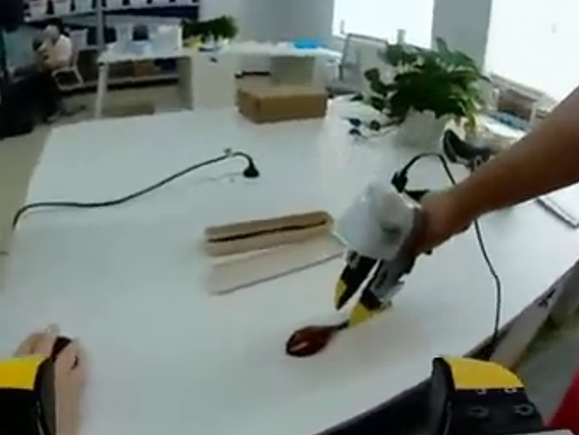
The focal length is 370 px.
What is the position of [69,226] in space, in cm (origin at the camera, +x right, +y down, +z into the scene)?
(-41.8, 2.1, 60.5)

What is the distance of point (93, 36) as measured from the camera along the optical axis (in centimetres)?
461.5

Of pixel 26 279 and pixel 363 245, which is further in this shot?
pixel 26 279

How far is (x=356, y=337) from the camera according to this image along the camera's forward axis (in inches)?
18.40

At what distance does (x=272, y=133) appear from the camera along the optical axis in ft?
3.721

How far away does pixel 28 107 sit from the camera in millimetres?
3397

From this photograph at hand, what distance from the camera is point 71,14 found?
4282mm

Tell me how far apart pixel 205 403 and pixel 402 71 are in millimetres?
1158

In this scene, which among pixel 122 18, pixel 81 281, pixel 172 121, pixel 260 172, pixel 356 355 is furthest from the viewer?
pixel 122 18

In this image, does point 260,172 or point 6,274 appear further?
point 260,172

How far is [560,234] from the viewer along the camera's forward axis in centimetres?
74.3

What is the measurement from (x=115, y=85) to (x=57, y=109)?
3.869 ft

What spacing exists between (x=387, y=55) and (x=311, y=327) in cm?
101.1

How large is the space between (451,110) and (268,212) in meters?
0.737

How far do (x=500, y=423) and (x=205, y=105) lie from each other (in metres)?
3.352

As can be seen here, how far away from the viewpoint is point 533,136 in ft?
0.991

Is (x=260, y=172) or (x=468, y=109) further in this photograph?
(x=468, y=109)

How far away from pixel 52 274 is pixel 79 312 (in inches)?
4.25

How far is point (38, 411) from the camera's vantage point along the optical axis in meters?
0.069

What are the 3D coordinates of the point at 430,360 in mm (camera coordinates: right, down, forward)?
(191, 191, 437)

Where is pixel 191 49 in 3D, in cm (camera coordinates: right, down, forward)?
(-91.8, -160.4, 312.0)

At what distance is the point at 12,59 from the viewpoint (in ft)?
9.837

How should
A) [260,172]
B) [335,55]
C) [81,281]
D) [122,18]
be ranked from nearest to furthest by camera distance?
[81,281], [260,172], [335,55], [122,18]
